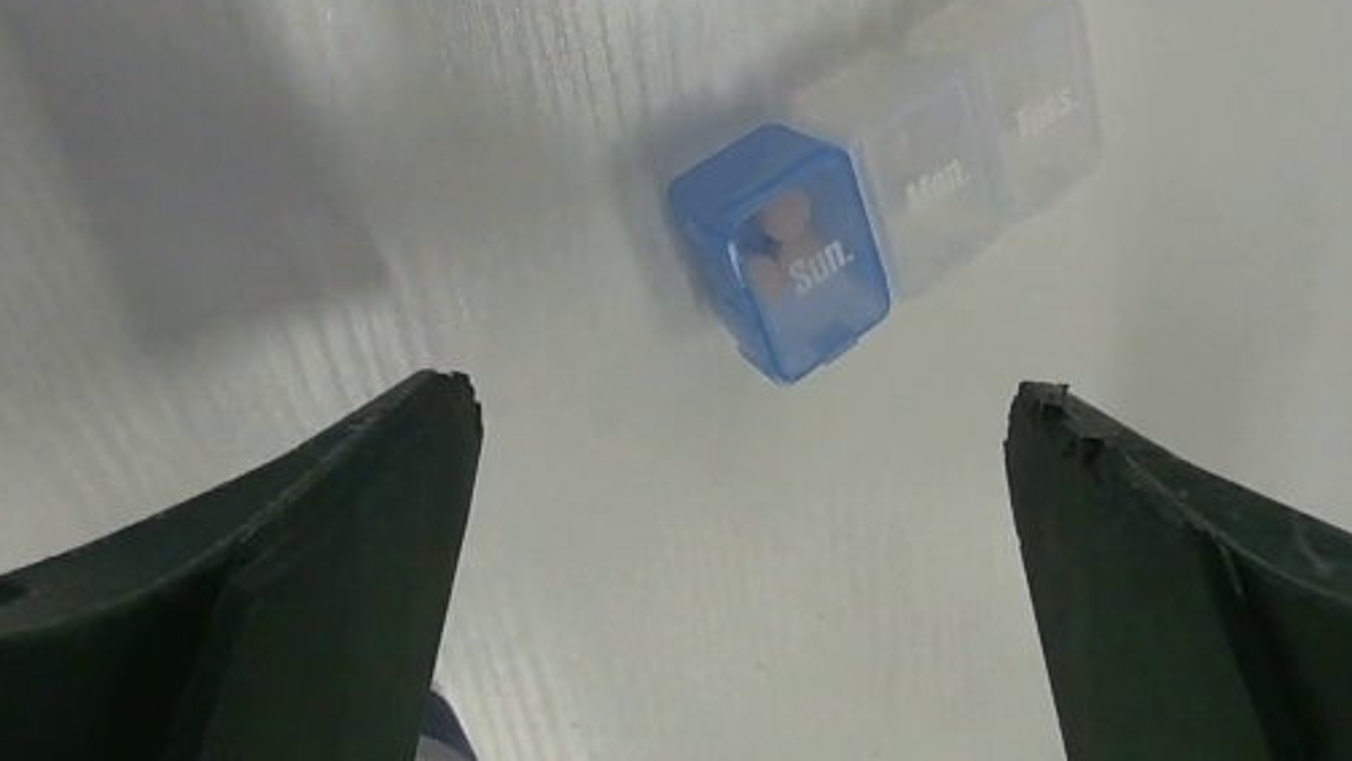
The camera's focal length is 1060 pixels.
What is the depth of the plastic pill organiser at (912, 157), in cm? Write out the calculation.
Real size: about 4.3 cm
Edge pixels: (837, 73), (965, 259)
Apparent size = sqrt((965 - 837)^2 + (259 - 73)^2) = 226 px
Distance = focal length * real size / apparent size = 1060 * 4.3 / 226 = 20.2 cm
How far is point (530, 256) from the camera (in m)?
0.18
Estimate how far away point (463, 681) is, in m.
0.20
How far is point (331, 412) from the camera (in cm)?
16.7
